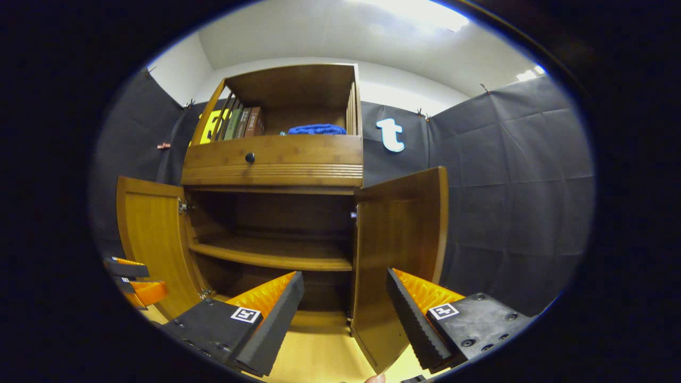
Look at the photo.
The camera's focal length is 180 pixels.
Question: Tell me if pixel <292, 181> is farther away than pixel <415, 190>. Write 1 for yes and 0 for no.
Answer: 1

Question: Which has the larger depth value, pixel <421, 197> or pixel <464, 276>?
Answer: pixel <464, 276>

Question: Compare the depth of pixel <400, 99> and pixel <441, 198>; which is closer to the camera?
Answer: pixel <441, 198>

Question: Distance of pixel <406, 170> from the lens? (Unit: m)
Answer: 1.036

Question: What's the distance between pixel <292, 181> and pixel <406, 170>? (Unit: m)
Answer: 0.869

